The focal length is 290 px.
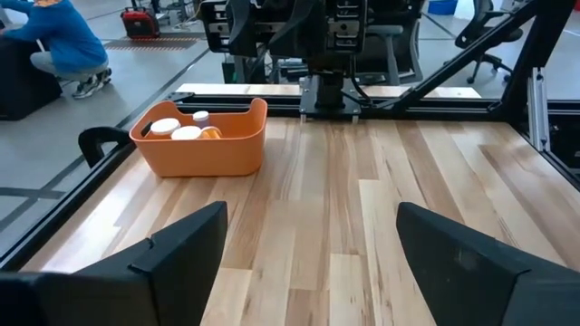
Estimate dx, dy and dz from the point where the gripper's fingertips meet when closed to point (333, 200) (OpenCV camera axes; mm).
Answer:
(49, 31, 308)

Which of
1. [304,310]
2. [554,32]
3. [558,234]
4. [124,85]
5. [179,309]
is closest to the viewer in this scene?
[179,309]

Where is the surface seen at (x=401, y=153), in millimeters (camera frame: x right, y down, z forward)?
(190, -21, 507)

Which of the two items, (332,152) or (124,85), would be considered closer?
(332,152)

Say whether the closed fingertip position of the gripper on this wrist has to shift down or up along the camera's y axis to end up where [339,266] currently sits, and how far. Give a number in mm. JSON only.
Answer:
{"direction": "down", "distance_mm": 95}

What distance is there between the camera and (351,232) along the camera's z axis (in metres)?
0.371

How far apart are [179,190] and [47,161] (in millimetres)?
2147

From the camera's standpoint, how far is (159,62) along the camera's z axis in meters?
3.613

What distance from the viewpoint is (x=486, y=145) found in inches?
20.41

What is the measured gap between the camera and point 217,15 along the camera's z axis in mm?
332

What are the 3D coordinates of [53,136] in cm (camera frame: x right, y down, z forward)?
(-186.1, -22.8, 226.2)

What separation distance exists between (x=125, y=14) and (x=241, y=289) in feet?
16.790

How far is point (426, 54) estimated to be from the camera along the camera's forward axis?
3251 millimetres

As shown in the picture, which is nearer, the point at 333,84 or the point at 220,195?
the point at 220,195

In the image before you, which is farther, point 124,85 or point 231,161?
point 124,85

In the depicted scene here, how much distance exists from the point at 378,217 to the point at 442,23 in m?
4.908

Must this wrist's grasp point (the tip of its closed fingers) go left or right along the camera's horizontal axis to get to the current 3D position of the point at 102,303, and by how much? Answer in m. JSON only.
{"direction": "left", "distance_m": 0.040}

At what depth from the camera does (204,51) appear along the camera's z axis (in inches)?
155.66

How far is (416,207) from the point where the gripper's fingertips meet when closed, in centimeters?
3.4

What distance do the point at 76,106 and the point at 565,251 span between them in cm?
334.0

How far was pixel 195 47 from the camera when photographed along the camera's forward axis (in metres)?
4.072

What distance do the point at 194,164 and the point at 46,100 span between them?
10.364 ft

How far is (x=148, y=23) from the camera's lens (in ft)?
14.000

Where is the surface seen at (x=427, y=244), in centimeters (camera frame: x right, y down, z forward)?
(4.0, 2.4, 8.7)

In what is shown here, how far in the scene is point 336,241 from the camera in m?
0.361

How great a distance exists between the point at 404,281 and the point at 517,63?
0.480 metres

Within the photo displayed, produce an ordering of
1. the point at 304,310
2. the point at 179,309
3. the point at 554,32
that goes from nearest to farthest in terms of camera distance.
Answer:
the point at 179,309
the point at 304,310
the point at 554,32
